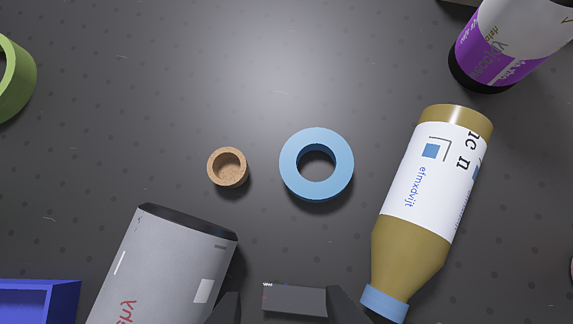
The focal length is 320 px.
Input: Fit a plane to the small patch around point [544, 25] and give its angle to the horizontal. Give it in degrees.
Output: 90
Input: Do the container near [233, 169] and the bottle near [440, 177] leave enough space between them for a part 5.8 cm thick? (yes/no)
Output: Yes.
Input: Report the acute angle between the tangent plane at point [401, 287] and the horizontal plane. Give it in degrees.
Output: 25
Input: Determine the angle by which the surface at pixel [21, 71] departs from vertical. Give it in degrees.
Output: 0
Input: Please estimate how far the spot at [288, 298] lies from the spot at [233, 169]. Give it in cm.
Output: 11.2
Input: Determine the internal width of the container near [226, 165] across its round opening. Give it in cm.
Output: 2.3
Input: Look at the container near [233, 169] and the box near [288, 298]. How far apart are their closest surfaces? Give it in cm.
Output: 7.9
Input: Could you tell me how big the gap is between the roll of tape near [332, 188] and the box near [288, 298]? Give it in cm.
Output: 6.5
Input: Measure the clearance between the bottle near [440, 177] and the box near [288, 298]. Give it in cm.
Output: 1.4
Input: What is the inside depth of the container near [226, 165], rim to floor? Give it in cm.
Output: 1.4
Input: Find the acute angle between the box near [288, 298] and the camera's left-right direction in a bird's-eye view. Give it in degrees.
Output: 5
